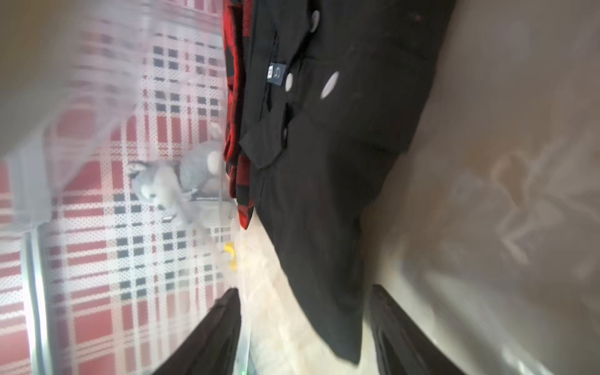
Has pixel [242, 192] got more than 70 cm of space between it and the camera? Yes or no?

No

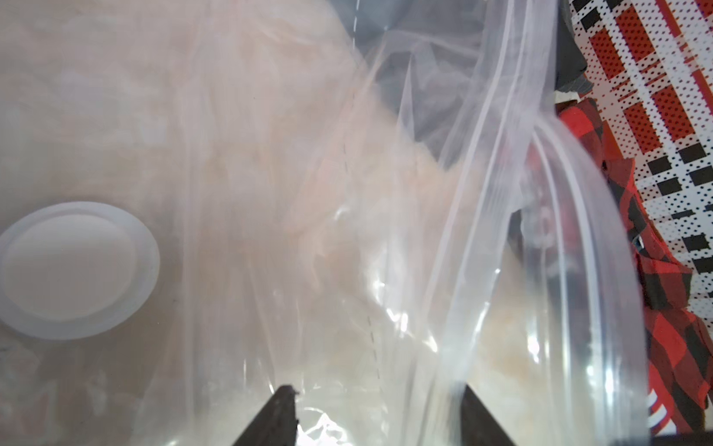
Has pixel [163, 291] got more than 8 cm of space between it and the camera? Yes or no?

Yes

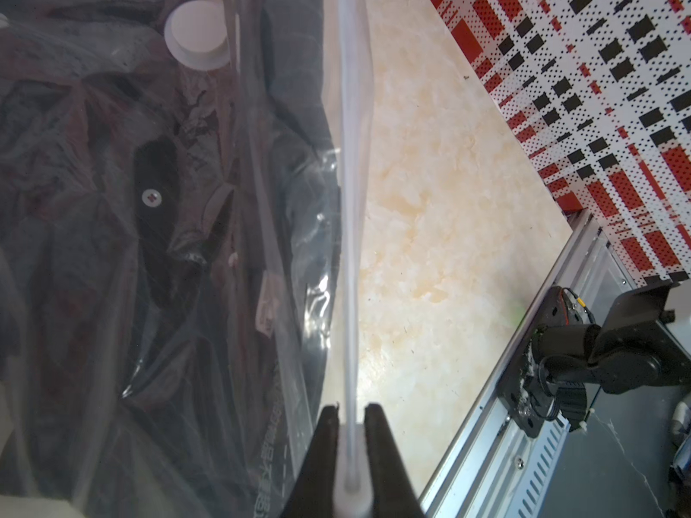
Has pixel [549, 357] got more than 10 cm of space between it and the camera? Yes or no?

Yes

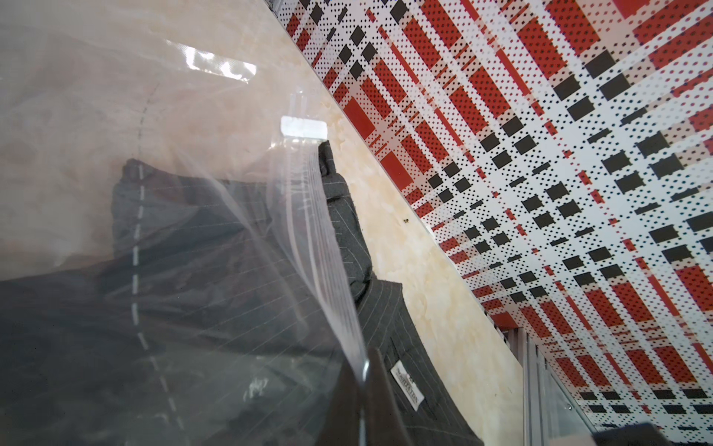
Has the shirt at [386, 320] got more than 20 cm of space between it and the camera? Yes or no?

Yes

